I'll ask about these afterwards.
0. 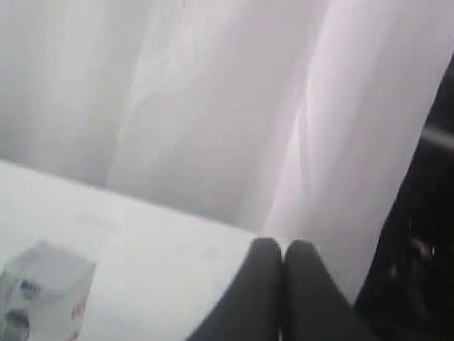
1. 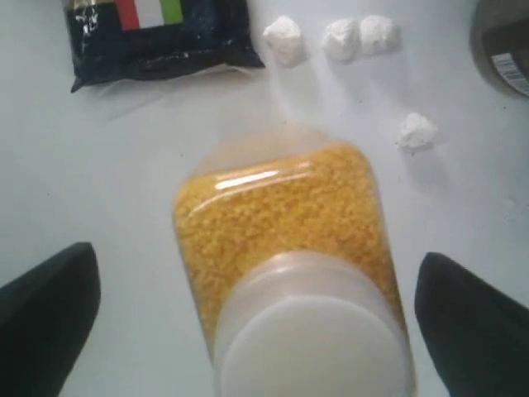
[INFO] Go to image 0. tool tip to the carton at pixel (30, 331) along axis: 179 mm.
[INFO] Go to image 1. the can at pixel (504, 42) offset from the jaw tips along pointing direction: 102 mm.
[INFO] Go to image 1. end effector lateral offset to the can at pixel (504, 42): 115 mm to the right.
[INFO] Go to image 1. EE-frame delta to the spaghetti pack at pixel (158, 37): 51 mm to the left / 67 mm up / 118 mm forward.
